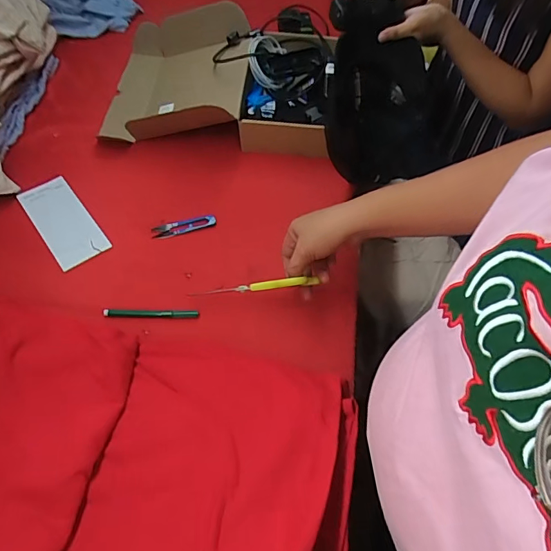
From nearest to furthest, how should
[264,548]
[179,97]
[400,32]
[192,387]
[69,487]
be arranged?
[264,548] < [69,487] < [192,387] < [400,32] < [179,97]

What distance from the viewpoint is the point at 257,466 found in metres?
0.49

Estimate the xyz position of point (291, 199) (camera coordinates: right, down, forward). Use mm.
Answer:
(26, -128, 734)

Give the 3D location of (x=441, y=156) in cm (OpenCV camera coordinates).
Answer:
(31.2, -22.3, 82.2)

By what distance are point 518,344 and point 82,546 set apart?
48.2cm

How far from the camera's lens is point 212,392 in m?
0.55

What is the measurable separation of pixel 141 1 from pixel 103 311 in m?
1.14

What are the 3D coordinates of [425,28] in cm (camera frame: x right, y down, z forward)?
(22.0, -36.2, 64.0)

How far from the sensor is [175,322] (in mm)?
622

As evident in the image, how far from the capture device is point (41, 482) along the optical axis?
1.568ft

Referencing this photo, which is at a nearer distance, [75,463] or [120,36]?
[75,463]

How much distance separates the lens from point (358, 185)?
69.9 cm

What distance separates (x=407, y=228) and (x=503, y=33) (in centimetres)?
38.7

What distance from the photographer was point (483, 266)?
260 mm

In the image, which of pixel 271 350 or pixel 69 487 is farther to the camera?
pixel 271 350

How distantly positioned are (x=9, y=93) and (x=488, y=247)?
849 millimetres

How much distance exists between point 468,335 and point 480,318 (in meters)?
0.01

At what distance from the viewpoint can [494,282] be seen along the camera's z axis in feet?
0.82

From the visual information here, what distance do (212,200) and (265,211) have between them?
89 millimetres

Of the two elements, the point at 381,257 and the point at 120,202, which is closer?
the point at 120,202

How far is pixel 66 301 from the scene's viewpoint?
63.1 cm

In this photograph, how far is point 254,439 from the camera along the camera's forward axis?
0.51m

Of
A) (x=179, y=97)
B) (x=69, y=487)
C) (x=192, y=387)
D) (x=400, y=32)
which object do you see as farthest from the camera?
(x=179, y=97)
